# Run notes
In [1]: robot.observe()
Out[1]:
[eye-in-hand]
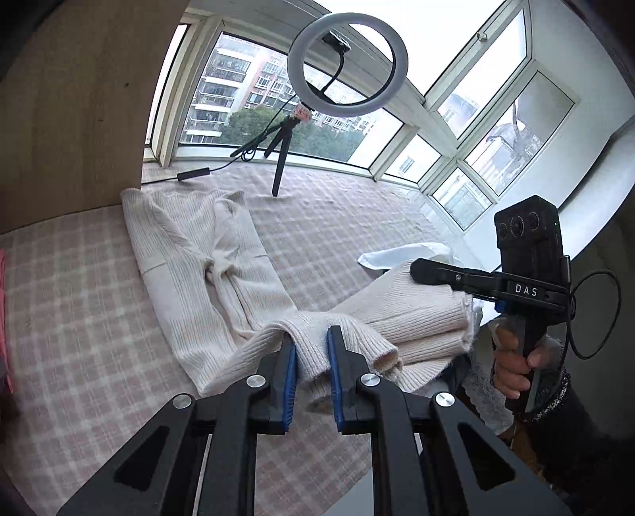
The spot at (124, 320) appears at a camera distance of 0.23 m.
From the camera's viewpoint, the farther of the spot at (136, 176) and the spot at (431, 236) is the spot at (431, 236).
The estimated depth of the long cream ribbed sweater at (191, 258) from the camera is 0.35 m.
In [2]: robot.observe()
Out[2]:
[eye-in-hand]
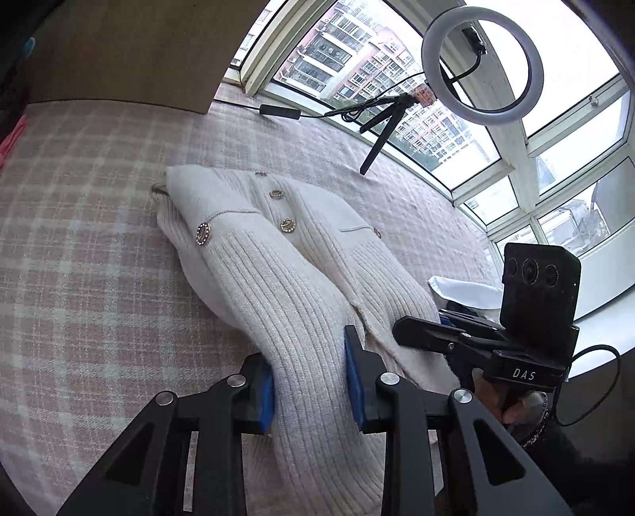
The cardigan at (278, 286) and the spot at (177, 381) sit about 0.13 m from each other.
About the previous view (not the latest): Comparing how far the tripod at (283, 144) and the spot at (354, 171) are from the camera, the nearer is the tripod at (283, 144).
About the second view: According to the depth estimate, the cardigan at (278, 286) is 0.12 m from the camera.
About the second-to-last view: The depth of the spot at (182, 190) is 0.43 m.
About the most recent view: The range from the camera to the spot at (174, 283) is 0.18 m.
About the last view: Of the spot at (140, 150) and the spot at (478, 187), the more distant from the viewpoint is the spot at (478, 187).
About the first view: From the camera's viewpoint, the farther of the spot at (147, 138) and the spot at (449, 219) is the spot at (449, 219).
